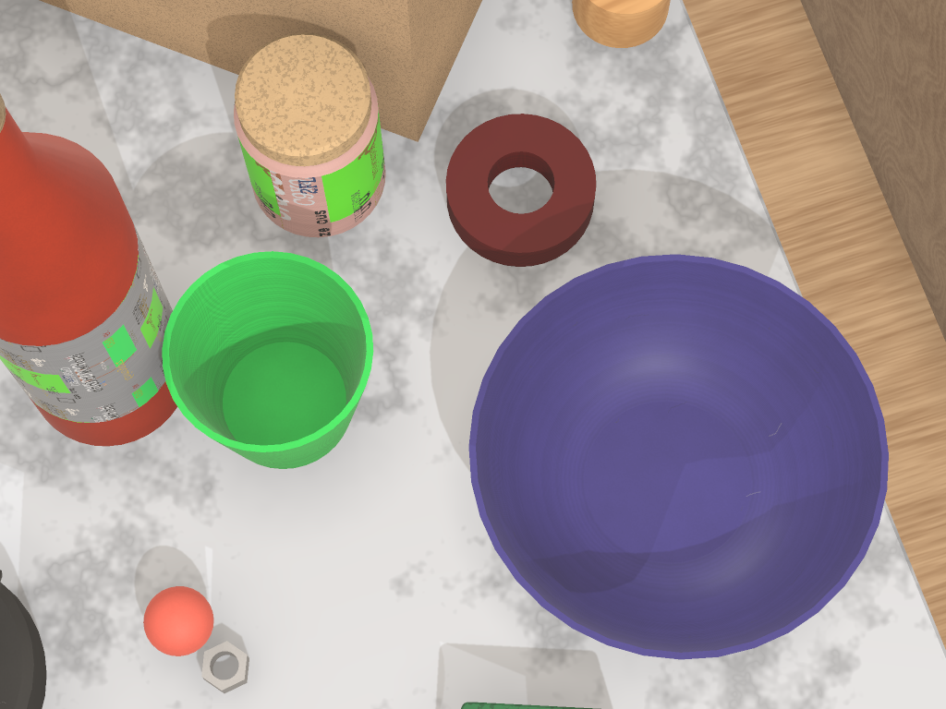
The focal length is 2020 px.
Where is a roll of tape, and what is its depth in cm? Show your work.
Position in the image: (535, 153)
Edge pixels: (521, 114), (521, 266)
Apparent size = 266 − 114 = 152 px
Real size ≈ 7.5 cm
Depth = focal length × real size / apparent size = 2020 × 7.5 / 152 = 99.7 cm
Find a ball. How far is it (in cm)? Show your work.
Position in the image: (178, 620)
Edge pixels: (154, 645), (203, 596)
Apparent size = √((203 − 154)² + (645 − 596)²) = 69 px
Real size ≈ 3.0 cm
Depth = focal length × real size / apparent size = 2020 × 3.0 / 69 = 87.8 cm
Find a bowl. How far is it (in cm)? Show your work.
Position in the image: (678, 456)
Edge pixels: (531, 309), (826, 604)
Apparent size = √((826 − 531)² + (604 − 309)²) = 417 px
Real size ≈ 18.2 cm
Depth = focal length × real size / apparent size = 2020 × 18.2 / 417 = 88.2 cm
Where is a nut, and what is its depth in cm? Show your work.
Position in the image: (219, 653)
Edge pixels: (204, 652), (246, 681)
Apparent size = √((246 − 204)² + (681 − 652)²) = 51 px
Real size ≈ 2.3 cm
Depth = focal length × real size / apparent size = 2020 × 2.3 / 51 = 91.1 cm
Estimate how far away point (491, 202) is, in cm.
95.6
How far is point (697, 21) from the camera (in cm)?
191.1
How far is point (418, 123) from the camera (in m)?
0.971
